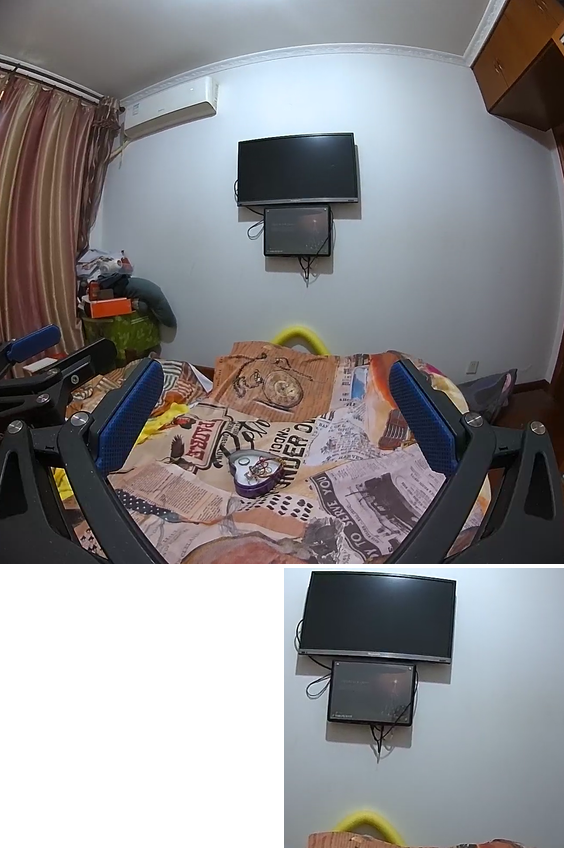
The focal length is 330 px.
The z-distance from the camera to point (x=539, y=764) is 1.69m.
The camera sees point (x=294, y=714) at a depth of 1.55m.
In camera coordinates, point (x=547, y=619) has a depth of 1.75m.
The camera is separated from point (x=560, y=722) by 1.72m.
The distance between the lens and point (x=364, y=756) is 1.58m.
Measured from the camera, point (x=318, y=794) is 1.54m away.
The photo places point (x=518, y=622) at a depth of 1.72m.
